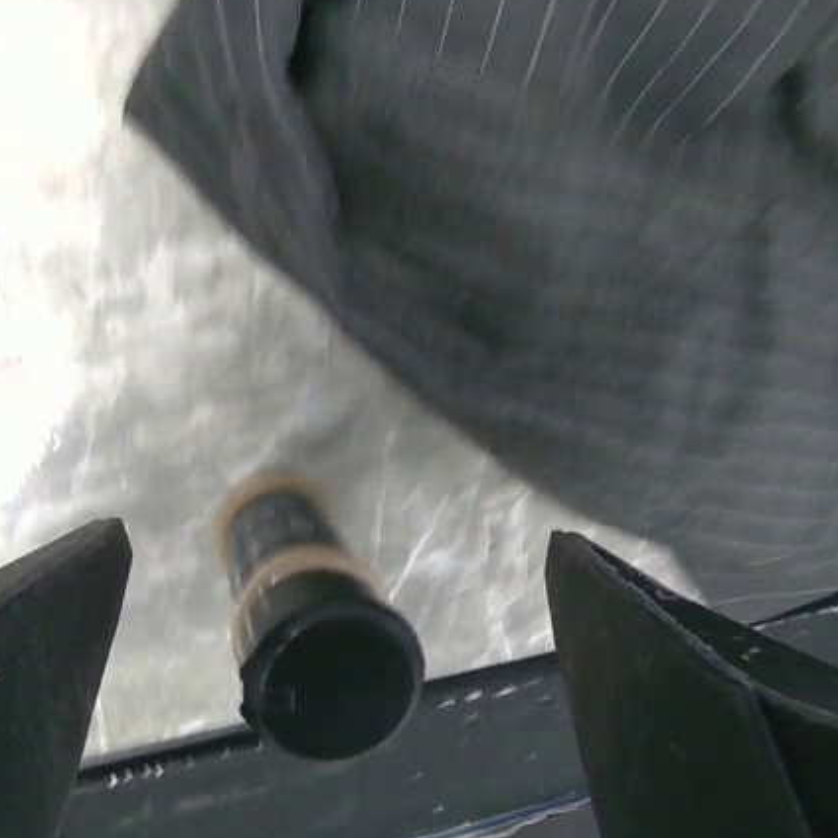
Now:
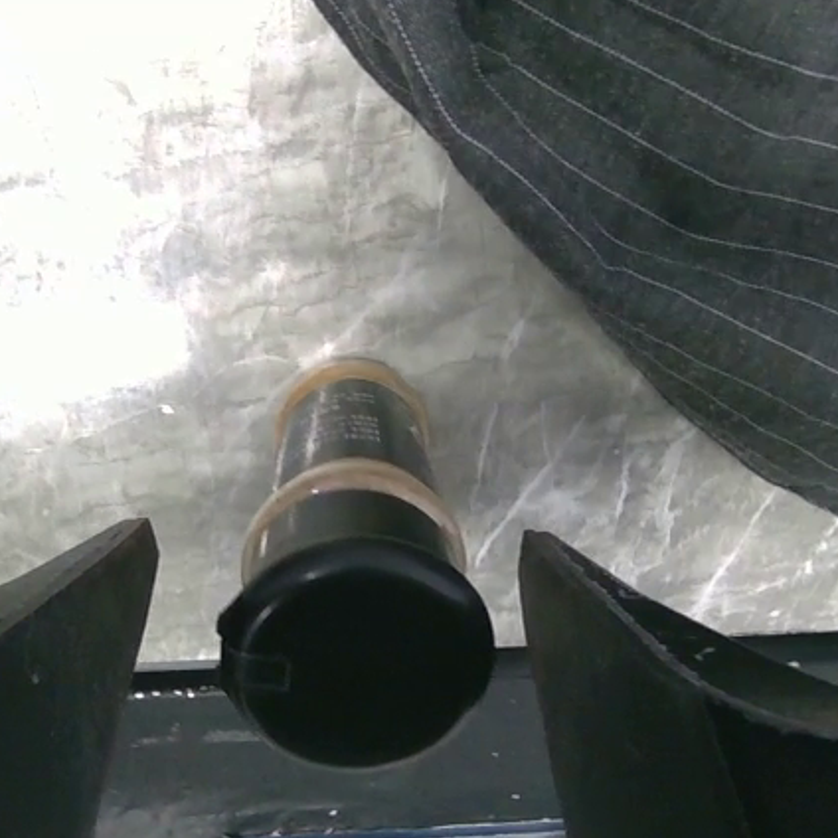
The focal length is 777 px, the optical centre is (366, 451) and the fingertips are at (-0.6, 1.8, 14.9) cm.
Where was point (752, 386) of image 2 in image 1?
[563, 456]
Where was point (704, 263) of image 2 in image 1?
[518, 375]
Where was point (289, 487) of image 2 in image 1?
[255, 578]
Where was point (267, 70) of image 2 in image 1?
[187, 268]
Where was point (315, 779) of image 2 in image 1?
[273, 827]
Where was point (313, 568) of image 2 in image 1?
[295, 626]
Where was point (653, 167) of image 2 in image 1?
[474, 315]
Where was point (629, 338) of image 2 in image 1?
[477, 431]
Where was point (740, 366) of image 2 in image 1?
[553, 443]
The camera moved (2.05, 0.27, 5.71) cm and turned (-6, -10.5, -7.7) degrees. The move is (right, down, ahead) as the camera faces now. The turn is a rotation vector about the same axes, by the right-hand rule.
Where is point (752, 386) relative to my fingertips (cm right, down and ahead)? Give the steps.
In image 1: (563, 456)
Lens distortion: small, but the parallax is too slight for a reliable depth
Estimated depth ~ 16.7 cm
Right of the camera = (x - centre x) * depth / focal length = (752 - 366) * 16.7 / 777 = 8.3 cm
Down from the camera = (y - centre y) * depth / focal length = (386 - 451) * 16.7 / 777 = -1.4 cm
Offset = (right, down, depth) - fingertips = (8.3, -1.4, 16.7) - (-0.6, 1.8, 14.9) = (8.9, -3.2, 1.8) cm
Between the fingers? no
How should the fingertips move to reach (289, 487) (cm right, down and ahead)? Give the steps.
In image 1: (255, 578)
Lens distortion: small
With the camera's turn undone = (255, 578) rotated by (6, 10.5, 7.7) degrees = (388, 489)
Parallax in x = 388 - 289 = 99 px
Pixels from centre = 388 - 366 = 22 px
Depth = (focal length * move right - pixels from centre * move ahead) / parallax = (777 * 2.05 - 22 * 5.71) / 99 = (1592.85 - 125.62) / 99 = 1467.23 / 99 = 14.8 cm
Right of the camera = (x - centre x) * depth / focal length = (289 - 366) * 14.8 / 777 = -1.5 cm
Down from the camera = (y - centre y) * depth / focal length = (487 - 451) * 14.8 / 777 = 0.7 cm
Offset = (right, down, depth) - fingertips = (-1.5, 0.7, 14.8) - (-0.6, 1.8, 14.9) = (-0.9, -1.1, -0.1) cm
Between the fingers? maybe
